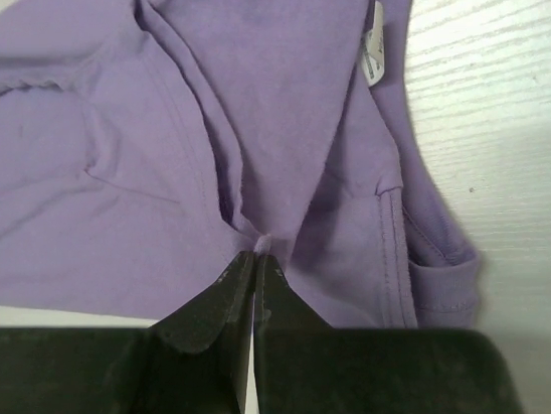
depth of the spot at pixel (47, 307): 34 centimetres
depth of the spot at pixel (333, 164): 19 centimetres
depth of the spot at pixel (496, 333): 16 centimetres
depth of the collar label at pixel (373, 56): 17 centimetres
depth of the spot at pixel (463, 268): 16 centimetres
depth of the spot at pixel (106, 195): 28 centimetres
